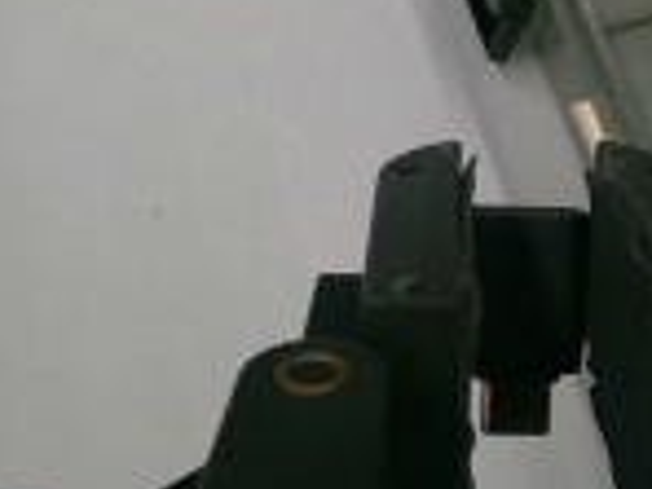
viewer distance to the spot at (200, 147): 0.209 m
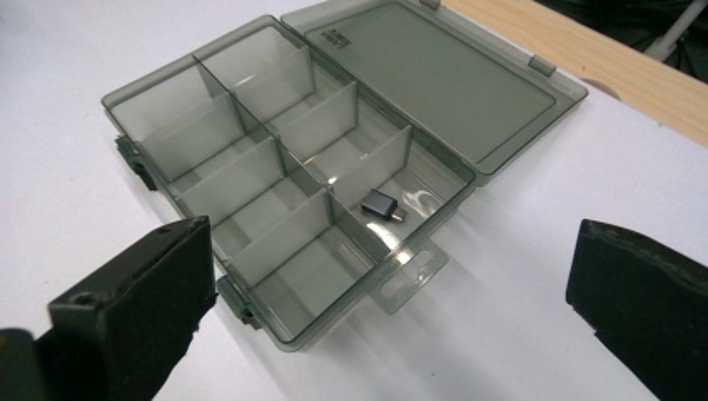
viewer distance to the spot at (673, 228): 0.216 m
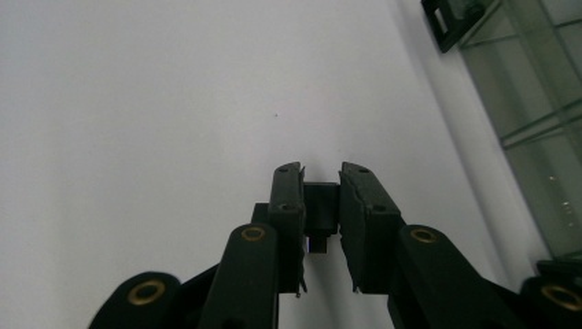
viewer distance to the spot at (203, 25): 0.144 m
